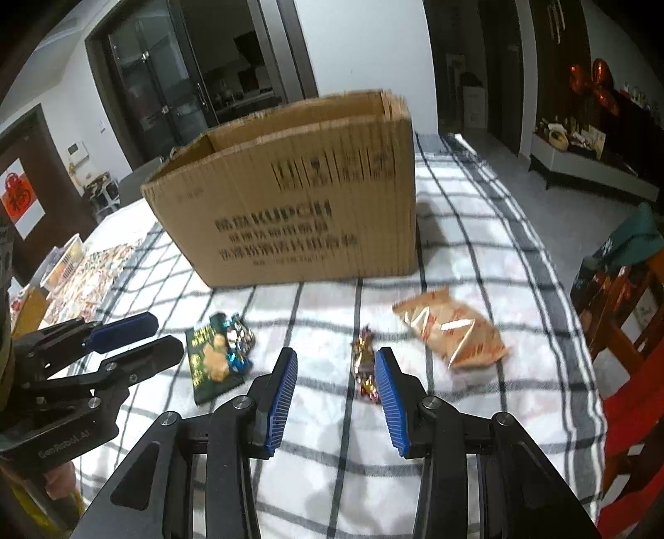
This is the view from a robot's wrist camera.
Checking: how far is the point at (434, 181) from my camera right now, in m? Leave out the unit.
0.350
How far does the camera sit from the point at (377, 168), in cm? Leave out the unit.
15.4
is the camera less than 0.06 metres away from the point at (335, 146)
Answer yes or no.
no
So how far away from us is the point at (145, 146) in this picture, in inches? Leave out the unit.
53.8
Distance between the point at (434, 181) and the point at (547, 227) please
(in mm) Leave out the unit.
1493
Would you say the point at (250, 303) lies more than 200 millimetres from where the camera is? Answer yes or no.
yes
